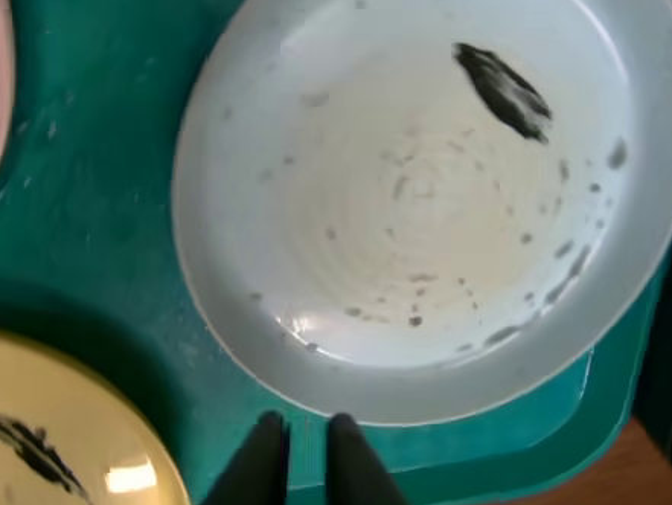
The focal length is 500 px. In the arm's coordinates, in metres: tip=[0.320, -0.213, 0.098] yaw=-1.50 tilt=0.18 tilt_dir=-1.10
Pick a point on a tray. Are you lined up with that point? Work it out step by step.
Tray: pixel (58, 272)
Going straight down, the gripper lands at: (260, 251)
Gap right in the image ~ -0.074 m
Gap up in the image ~ -0.005 m
Image right, in the arm's axes = (cos(yaw), sin(yaw)) = (cos(-1.50), sin(-1.50)) = (0.071, -0.997)
Image up, in the arm's axes = (-sin(yaw), cos(yaw)) = (0.997, 0.071)
Move = gap right * image right + gap up * image up = -0.074 * (0.071, -0.997) + (-0.005) * (0.997, 0.071) = (-0.010, 0.073) m
Goal = tip + move = (0.320, -0.213) + (-0.010, 0.073) = (0.310, -0.140) m
Distance to move = sqrt((-0.010)**2 + 0.073**2) = 0.074 m
Lined up (within 0.02 m)? 0.074 >= 0.02, so no
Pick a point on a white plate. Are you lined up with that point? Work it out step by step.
White plate: pixel (421, 250)
Going straight down, the gripper lands at: (260, 251)
Gap right in the image ~ 0.064 m
Gap up in the image ~ -0.004 m
Image right, in the arm's axes = (cos(yaw), sin(yaw)) = (cos(-1.50), sin(-1.50)) = (0.071, -0.997)
Image up, in the arm's axes = (-sin(yaw), cos(yaw)) = (0.997, 0.071)
Move = gap right * image right + gap up * image up = 0.064 * (0.071, -0.997) + (-0.004) * (0.997, 0.071) = (0.001, -0.064) m
Goal = tip + move = (0.320, -0.213) + (0.001, -0.064) = (0.321, -0.277) m
Distance to move = sqrt(0.001**2 + (-0.064)**2) = 0.064 m
Lined up (within 0.02 m)? 0.064 >= 0.02, so no
